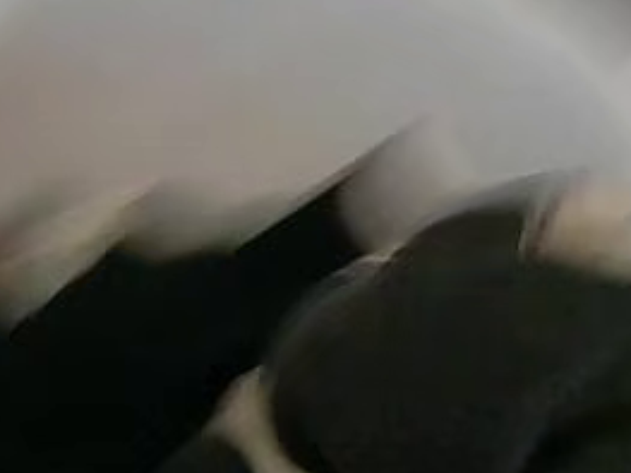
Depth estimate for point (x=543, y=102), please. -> 34.9cm
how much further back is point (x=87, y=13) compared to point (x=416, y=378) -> 20.4cm
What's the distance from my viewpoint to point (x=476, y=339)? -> 10.5cm
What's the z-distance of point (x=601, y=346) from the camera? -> 10.3cm
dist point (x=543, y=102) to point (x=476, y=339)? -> 25.9cm
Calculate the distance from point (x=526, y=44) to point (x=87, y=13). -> 14.7cm
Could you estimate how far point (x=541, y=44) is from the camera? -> 35.0cm
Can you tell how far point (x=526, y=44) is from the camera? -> 34.7cm
